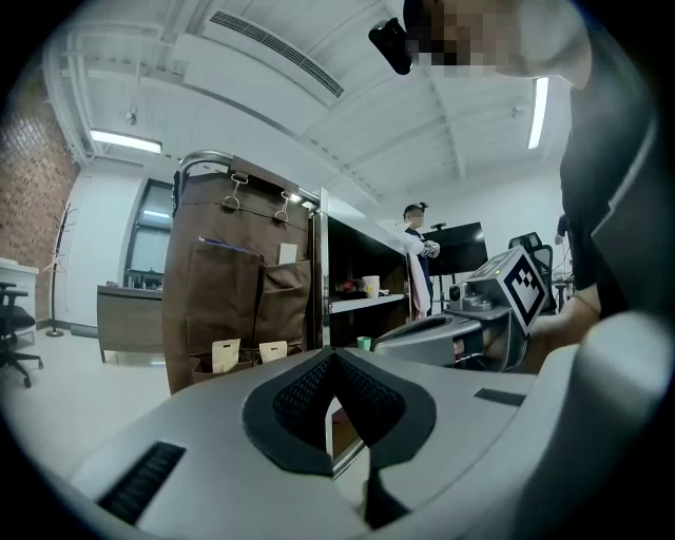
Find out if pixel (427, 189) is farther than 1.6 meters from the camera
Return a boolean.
True
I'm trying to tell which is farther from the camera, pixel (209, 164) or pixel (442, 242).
Pixel (442, 242).
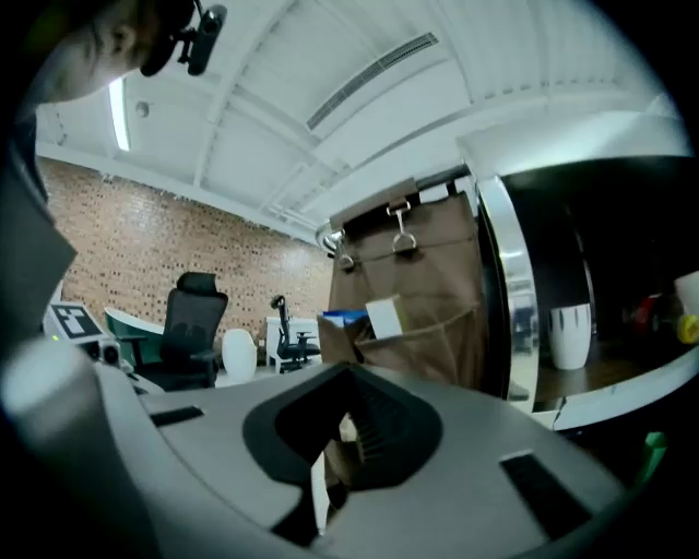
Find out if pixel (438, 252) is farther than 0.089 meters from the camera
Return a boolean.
True
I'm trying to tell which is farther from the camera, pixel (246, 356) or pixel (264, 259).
Pixel (264, 259).
